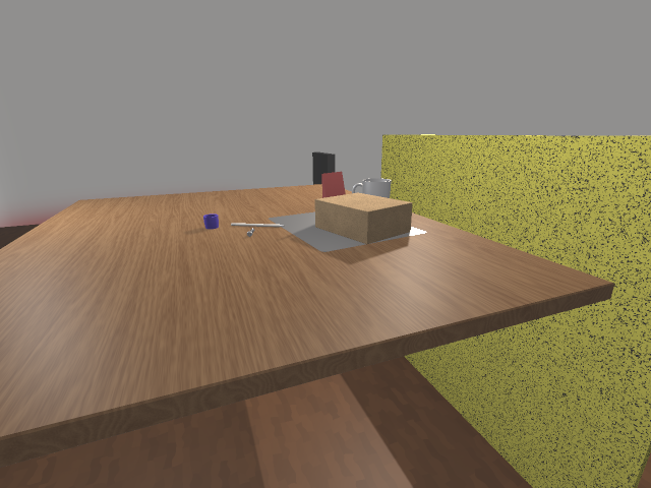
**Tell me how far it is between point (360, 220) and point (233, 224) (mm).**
350 millimeters

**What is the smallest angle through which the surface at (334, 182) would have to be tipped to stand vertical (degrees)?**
13 degrees

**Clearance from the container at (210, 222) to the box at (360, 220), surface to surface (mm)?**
248 millimeters

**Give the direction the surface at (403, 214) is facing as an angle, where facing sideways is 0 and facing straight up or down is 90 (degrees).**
0 degrees

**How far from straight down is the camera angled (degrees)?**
72 degrees

